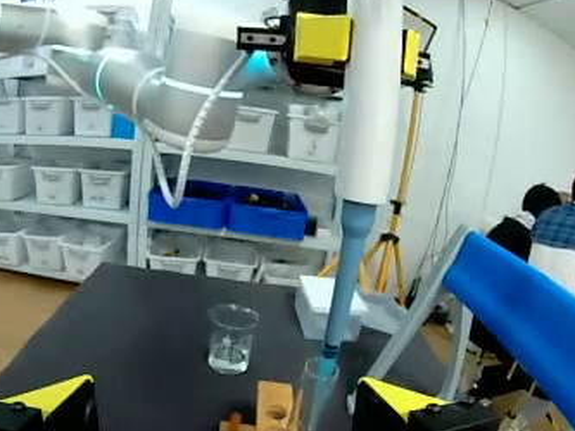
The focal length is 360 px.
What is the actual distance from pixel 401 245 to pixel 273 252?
0.970m

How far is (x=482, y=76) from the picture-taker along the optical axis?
2.401 m

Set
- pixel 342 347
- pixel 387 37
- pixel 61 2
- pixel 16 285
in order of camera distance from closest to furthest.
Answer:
pixel 387 37
pixel 342 347
pixel 16 285
pixel 61 2

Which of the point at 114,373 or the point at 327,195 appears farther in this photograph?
the point at 327,195

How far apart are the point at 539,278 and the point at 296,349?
0.412 m

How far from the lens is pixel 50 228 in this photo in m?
2.013

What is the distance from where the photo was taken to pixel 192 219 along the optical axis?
6.090ft

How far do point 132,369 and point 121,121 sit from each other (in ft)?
5.623

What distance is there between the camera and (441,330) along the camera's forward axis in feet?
7.863

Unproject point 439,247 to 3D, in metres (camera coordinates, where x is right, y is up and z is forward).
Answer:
(1.181, -0.217, 2.645)

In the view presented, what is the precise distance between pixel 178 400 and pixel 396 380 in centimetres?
33.5

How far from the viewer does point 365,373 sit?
20.78 inches

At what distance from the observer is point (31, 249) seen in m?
1.822

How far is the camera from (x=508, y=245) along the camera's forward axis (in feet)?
4.783

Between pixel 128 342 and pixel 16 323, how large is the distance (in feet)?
5.211

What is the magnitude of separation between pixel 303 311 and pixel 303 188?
1.874 meters

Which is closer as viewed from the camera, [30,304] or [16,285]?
[30,304]

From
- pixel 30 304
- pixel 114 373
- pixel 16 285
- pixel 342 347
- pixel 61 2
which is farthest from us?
pixel 61 2

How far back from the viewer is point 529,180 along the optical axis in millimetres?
2619

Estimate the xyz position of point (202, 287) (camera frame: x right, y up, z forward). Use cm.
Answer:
(-17.4, -14.7, 72.8)

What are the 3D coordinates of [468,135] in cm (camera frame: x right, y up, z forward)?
(138.9, 63.0, 249.0)

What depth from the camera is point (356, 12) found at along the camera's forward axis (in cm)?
14.1
